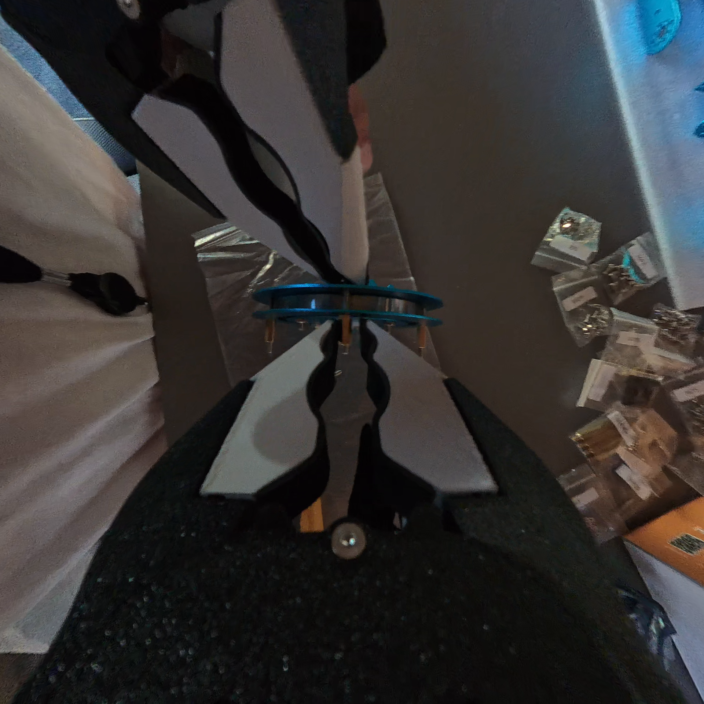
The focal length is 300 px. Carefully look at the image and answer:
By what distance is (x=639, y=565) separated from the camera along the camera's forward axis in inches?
9.02

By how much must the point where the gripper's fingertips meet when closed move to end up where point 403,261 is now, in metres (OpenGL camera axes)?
(0.046, 0.064, -0.106)

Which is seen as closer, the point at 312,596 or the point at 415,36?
the point at 312,596

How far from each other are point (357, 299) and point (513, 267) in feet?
0.603

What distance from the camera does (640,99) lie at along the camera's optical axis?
0.258 meters

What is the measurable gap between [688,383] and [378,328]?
0.293 m

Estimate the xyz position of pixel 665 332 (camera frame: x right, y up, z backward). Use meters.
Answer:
(0.259, 0.017, -0.244)

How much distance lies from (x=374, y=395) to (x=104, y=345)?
0.681 ft

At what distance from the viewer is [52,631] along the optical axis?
1.017 feet

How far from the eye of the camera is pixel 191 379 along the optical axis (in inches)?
10.03

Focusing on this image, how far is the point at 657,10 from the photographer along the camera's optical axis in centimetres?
24.8

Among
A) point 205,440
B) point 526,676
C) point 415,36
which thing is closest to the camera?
point 526,676

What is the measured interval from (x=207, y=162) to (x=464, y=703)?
0.478 ft

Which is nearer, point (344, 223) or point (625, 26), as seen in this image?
point (344, 223)

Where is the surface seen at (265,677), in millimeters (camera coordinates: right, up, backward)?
(-11, -42, -38)

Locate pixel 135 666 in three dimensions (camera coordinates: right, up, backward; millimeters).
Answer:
(-28, -41, -39)

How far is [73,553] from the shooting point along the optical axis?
0.195m

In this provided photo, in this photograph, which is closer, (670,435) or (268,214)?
(268,214)

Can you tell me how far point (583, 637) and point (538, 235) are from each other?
28.8 cm

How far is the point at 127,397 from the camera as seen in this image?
0.720 feet

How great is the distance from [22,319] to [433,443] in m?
0.225

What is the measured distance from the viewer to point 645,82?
258 millimetres

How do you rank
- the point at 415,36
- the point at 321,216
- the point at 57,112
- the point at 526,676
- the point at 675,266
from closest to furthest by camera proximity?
the point at 526,676 → the point at 321,216 → the point at 57,112 → the point at 675,266 → the point at 415,36

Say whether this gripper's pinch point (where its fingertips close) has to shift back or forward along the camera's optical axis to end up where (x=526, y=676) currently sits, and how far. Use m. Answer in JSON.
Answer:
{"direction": "back", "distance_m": 0.114}

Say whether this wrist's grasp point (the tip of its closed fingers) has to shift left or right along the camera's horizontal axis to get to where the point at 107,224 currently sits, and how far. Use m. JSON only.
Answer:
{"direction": "left", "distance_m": 0.195}

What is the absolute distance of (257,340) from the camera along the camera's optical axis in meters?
0.256

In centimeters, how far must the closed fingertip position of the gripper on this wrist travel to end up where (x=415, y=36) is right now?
30.5
